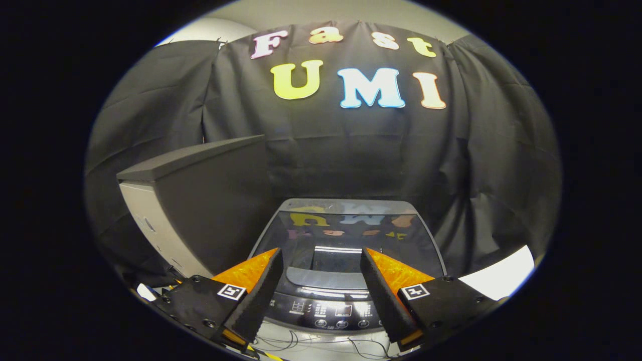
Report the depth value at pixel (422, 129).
~0.738 m
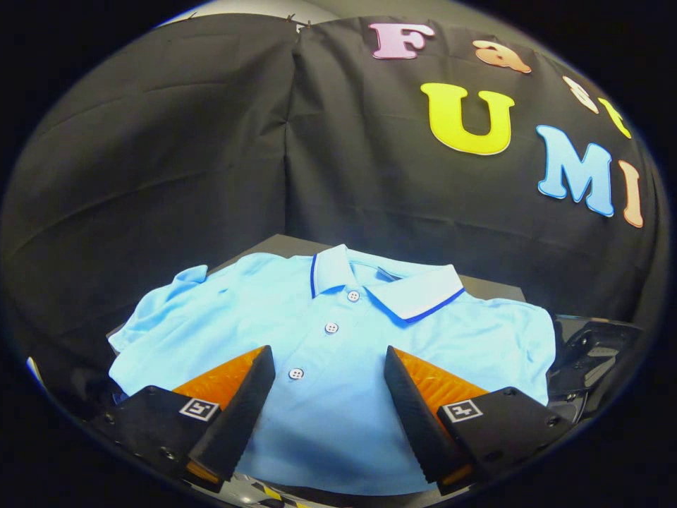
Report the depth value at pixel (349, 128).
~0.666 m
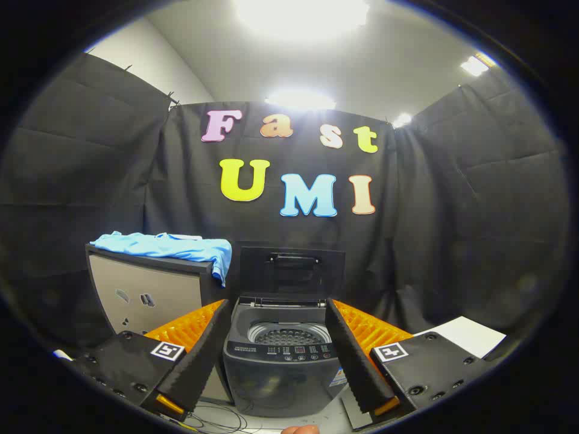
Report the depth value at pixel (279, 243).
~1.173 m
